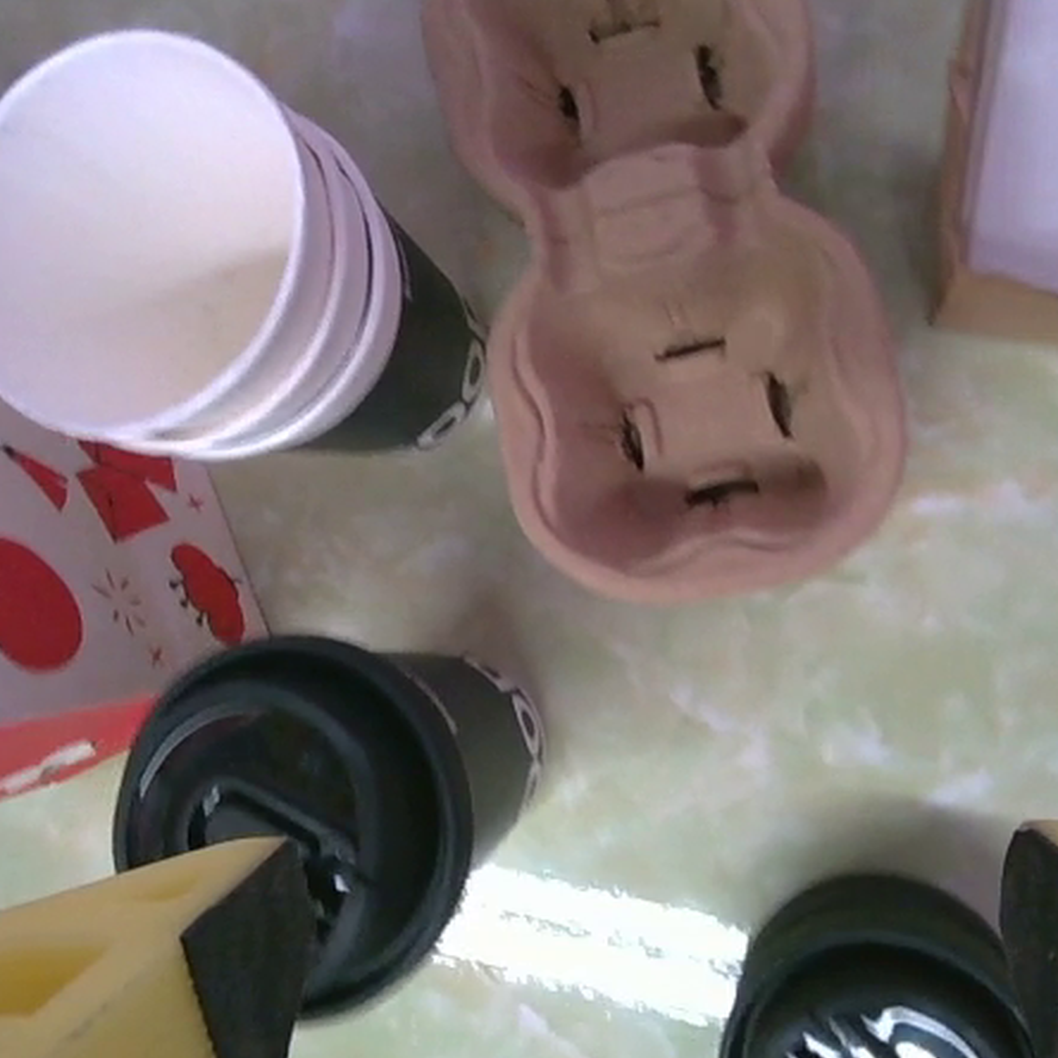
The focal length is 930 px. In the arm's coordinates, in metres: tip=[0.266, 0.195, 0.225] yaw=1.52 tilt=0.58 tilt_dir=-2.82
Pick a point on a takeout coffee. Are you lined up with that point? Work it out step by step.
Takeout coffee: pixel (334, 758)
Going straight down, the gripper lands at: (808, 682)
Error right in the picture ≈ -0.093 m
Error up in the picture ≈ -0.005 m
Picture right, in the arm's axes = (cos(yaw), sin(yaw)) = (cos(1.52), sin(1.52)) = (0.051, 0.999)
Picture up, in the arm's axes = (-sin(yaw), cos(yaw)) = (-0.999, 0.051)
Move = error right × picture right + error up × picture up = -0.093 × (0.051, 0.999) + (-0.005) × (-0.999, 0.051) = (0.000, -0.093) m
New position = tip + move = (0.266, 0.195) + (0.000, -0.093) = (0.266, 0.102) m
Distance to move = √(0.000² + (-0.093)²) = 0.093 m
Lined up (within 0.02 m)? 0.093 ≥ 0.02, so no
